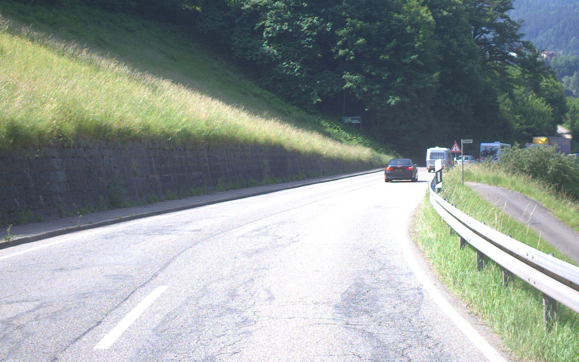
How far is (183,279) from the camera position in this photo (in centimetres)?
1316

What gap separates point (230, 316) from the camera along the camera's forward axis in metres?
10.2

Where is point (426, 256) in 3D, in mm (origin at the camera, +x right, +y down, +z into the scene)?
(2042, 1114, 15723)

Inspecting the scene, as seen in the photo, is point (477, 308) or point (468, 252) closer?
point (477, 308)

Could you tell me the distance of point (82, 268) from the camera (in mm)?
14611

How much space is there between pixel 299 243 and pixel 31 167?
8811mm

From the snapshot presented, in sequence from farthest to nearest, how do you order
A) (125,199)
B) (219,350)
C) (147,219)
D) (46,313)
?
(125,199) → (147,219) → (46,313) → (219,350)

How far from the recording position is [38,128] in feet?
80.4

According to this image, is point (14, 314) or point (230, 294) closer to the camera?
point (14, 314)

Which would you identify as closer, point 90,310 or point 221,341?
point 221,341

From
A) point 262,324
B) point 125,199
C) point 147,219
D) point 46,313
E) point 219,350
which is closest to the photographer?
point 219,350

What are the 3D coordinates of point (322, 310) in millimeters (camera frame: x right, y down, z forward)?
(323, 1278, 10448)

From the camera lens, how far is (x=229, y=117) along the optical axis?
46170mm

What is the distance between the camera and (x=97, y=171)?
93.4 ft

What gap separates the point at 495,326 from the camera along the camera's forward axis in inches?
374

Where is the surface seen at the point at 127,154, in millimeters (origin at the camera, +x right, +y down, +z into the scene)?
(-4854, -779, 31372)

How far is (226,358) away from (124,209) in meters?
21.2

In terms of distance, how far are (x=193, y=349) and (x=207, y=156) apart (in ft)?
107

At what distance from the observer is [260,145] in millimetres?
50809

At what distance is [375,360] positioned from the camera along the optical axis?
7928mm

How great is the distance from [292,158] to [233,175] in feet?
50.0

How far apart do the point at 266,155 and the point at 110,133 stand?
22484mm

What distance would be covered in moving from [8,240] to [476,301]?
10.8 m
